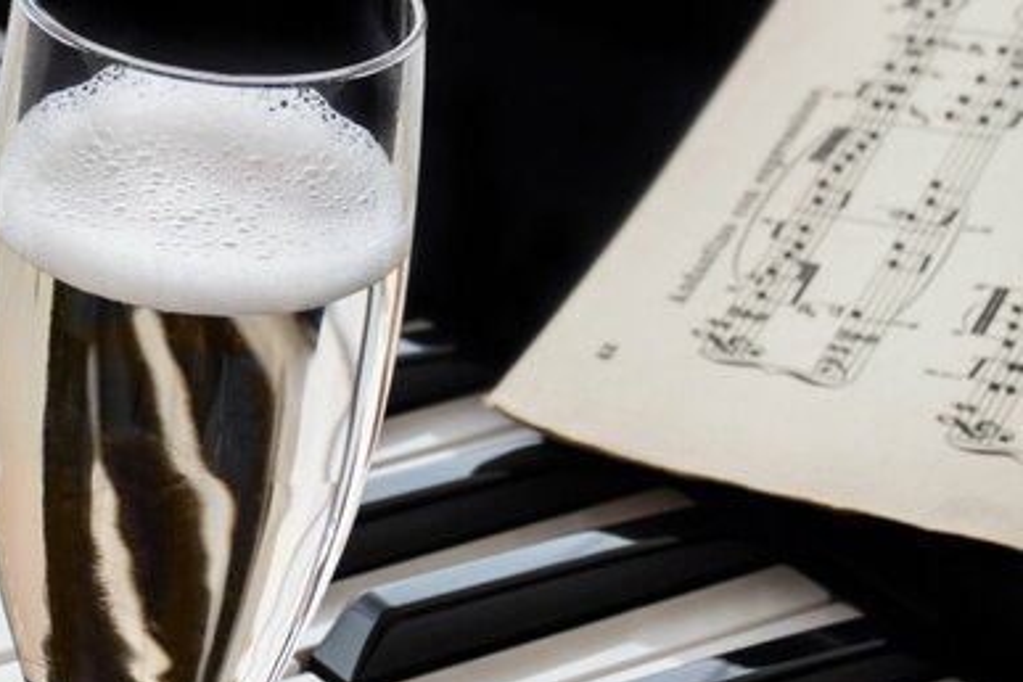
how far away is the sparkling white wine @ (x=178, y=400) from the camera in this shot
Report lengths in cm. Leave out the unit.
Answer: 60.3
